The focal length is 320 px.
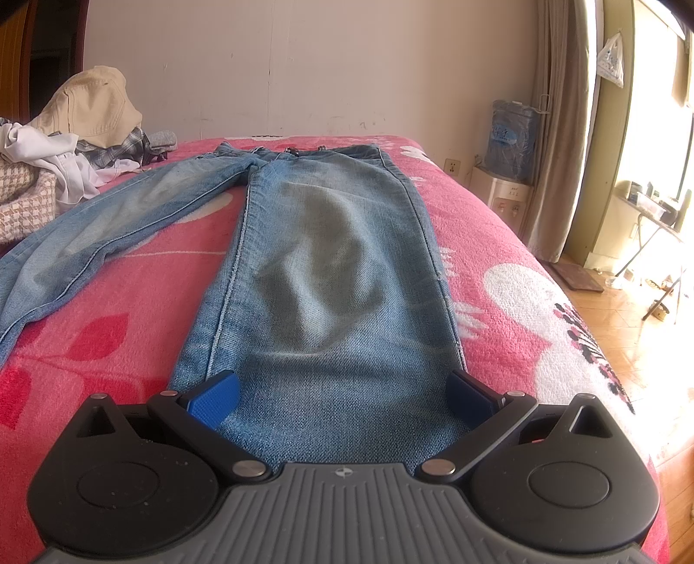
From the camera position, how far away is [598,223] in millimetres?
1248

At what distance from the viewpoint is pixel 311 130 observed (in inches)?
52.20

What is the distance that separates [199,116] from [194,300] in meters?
1.479

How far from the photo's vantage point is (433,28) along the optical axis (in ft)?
3.396

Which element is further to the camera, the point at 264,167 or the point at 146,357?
the point at 264,167

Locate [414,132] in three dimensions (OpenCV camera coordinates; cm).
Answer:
(32.6, -75.9, 134.4)

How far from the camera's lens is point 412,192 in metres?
0.392

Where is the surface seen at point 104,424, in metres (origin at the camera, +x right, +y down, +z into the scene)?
(-0.066, 0.036, 0.066)

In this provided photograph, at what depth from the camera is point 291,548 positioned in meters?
0.036

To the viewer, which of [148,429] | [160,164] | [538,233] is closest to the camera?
[148,429]

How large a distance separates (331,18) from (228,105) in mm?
618

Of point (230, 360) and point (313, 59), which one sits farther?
point (313, 59)

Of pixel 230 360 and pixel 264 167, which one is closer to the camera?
pixel 230 360

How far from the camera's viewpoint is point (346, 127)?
1.323 meters

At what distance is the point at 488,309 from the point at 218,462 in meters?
0.196

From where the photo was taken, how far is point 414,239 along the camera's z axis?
0.276 metres

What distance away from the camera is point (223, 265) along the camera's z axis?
8.90 inches

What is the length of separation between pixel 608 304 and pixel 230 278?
1.645 meters

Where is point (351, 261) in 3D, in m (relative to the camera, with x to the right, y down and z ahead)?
(0.005, -0.025, 0.240)

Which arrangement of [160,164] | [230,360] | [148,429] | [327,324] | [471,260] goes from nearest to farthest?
[148,429], [230,360], [327,324], [471,260], [160,164]

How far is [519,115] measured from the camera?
112.2 centimetres

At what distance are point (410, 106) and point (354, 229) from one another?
4.283 feet

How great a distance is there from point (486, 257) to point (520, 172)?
1323 mm
